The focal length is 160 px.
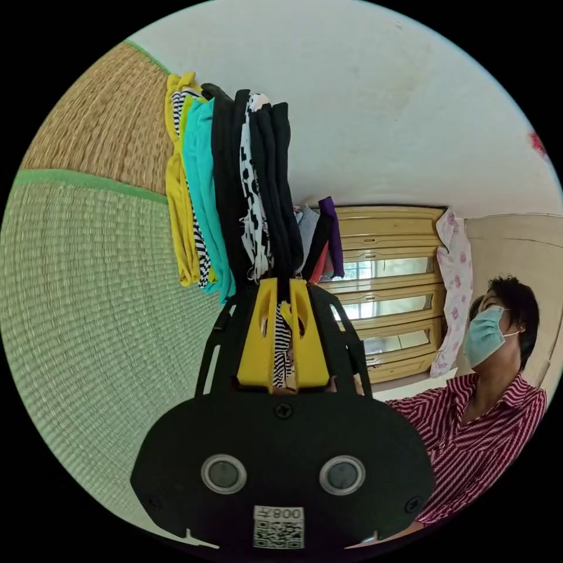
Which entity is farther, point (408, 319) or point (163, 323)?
point (408, 319)

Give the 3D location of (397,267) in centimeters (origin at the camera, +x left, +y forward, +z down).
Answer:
(-120.3, 149.2, -21.3)

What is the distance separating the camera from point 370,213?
4.619 ft

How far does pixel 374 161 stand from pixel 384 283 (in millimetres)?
1265

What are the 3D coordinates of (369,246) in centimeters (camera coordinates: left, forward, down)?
(-83.6, 145.4, -40.2)

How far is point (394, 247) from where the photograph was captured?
1.421m

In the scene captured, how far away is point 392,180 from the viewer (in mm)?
789

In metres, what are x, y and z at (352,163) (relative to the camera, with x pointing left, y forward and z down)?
(-0.330, 0.625, -0.601)

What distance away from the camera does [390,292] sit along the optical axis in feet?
5.084

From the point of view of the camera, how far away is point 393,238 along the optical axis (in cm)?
140.5

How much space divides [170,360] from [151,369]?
0.039 m

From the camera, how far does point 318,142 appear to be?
463 mm

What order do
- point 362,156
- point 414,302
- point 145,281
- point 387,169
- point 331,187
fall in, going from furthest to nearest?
point 414,302 > point 331,187 > point 387,169 > point 362,156 > point 145,281

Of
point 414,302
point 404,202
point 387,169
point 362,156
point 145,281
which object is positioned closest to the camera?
point 145,281

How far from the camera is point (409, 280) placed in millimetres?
1487

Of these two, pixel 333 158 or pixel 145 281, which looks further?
pixel 333 158

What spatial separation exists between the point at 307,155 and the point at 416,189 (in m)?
0.981

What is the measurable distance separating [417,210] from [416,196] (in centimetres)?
39.4

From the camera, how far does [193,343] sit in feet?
0.867

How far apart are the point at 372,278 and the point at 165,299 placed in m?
1.722

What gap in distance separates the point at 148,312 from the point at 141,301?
20 mm

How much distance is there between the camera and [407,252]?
1409 millimetres

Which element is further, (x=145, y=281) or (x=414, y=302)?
(x=414, y=302)
